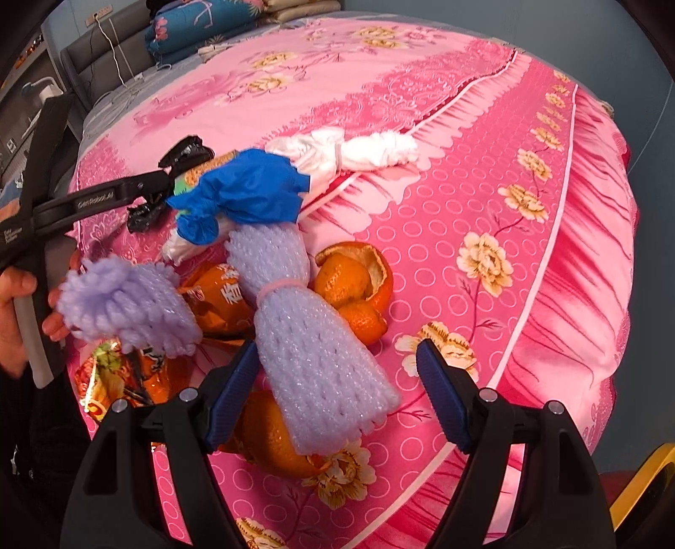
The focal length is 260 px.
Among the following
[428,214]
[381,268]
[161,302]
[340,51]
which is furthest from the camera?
[340,51]

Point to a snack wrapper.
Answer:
[114,384]

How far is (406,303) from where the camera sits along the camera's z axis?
0.163 metres

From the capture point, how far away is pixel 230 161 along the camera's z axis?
0.160m

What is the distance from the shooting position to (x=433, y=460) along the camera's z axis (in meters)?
0.114

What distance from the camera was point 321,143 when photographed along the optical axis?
0.217m

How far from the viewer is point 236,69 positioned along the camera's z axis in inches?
17.75

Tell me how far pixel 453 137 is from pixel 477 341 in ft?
0.737

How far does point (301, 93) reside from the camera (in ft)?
1.070

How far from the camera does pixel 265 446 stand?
9.5 cm

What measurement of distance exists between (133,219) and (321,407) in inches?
10.23

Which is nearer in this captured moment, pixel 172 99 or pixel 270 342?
pixel 270 342

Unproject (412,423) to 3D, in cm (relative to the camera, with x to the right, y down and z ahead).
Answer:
(4.2, 8.6, 12.7)

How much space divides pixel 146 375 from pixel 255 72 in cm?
58.6

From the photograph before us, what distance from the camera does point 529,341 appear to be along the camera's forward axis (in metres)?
0.140

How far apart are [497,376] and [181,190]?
274mm

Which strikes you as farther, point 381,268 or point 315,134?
point 315,134

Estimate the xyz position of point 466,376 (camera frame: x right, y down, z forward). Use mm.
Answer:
(49, 39, 85)
